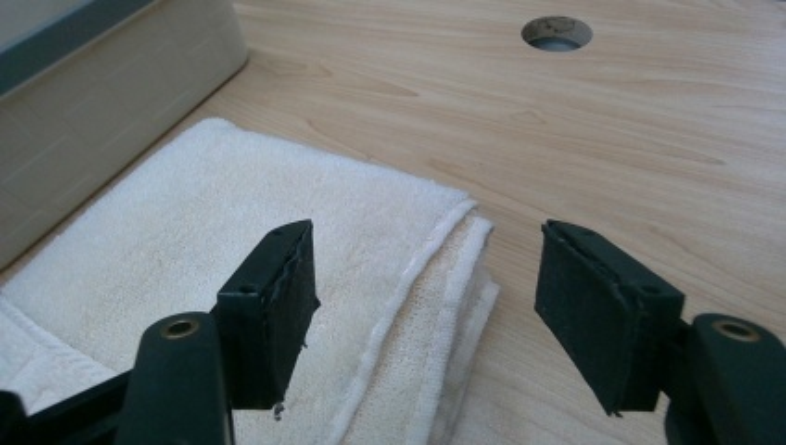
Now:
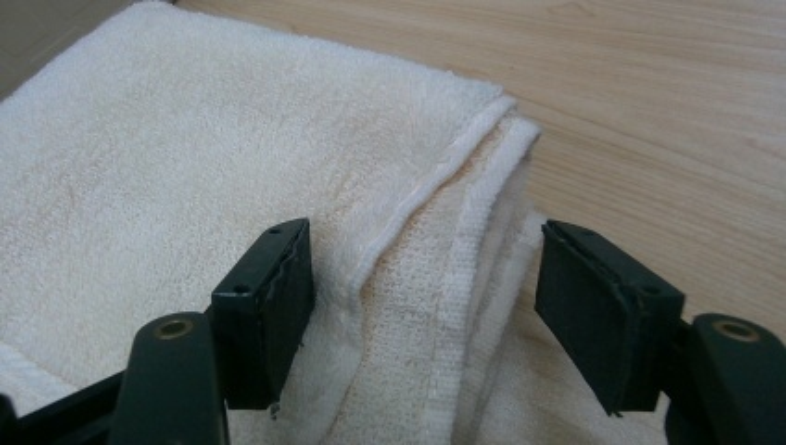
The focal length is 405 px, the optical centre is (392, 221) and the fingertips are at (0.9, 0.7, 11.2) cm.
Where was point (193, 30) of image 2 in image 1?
[249, 147]
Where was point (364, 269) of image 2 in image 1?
[380, 325]
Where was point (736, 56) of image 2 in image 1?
[648, 161]
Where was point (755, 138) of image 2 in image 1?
[658, 226]
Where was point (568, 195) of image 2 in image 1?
[520, 268]
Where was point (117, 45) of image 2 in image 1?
[194, 156]
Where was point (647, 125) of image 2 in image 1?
[581, 213]
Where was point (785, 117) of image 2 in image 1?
[678, 211]
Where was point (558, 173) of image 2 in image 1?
[514, 250]
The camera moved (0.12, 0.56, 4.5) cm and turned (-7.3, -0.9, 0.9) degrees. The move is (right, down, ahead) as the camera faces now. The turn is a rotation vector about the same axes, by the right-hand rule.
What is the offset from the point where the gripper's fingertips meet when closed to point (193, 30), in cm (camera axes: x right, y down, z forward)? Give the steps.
Same point in image 1: (249, 147)
Lens distortion: small
With the camera's turn undone = (249, 147) rotated by (7.3, 0.9, -0.9) degrees = (250, 95)
Parallax in y = 95 - 30 = 65 px
Pixels from centre = 95 - 221 = -126 px
Depth = (focal length · move down - pixels from centre · move ahead) / parallax = (405 · 0.56 - (-126) · 4.5) / 65 = (226.8 - (-567)) / 65 = 793.8 / 65 = 12.2 cm
Right of the camera = (x - centre x) · depth / focal length = (193 - 392) · 12.2 / 405 = -6.0 cm
Down from the camera = (y - centre y) · depth / focal length = (30 - 221) · 12.2 / 405 = -5.8 cm
Offset = (right, down, depth) - fingertips = (-6.0, -5.8, 12.2) - (0.9, 0.7, 11.2) = (-6.9, -6.5, 1.0) cm
Between the fingers? no
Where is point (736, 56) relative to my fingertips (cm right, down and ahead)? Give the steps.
Same point in image 1: (648, 161)
Lens distortion: small
With the camera's turn undone = (648, 161) rotated by (7.3, 0.9, -0.9) degrees = (663, 102)
Parallax in x = 663 - 736 = -73 px
Pixels from centre = 663 - 392 = 271 px
Depth = (focal length · move right - pixels from centre · move ahead) / parallax = (405 · 0.12 - 271 · 4.5) / (-73) = (48.6 - 1219.5) / (-73) = -1170.9 / (-73) = 16.0 cm
Right of the camera ≈ 13.8 cm
Down from the camera ≈ -6.6 cm
Offset = (right, down, depth) - fingertips = (13.8, -6.6, 16.0) - (0.9, 0.7, 11.2) = (12.9, -7.3, 4.8) cm
Between the fingers? no
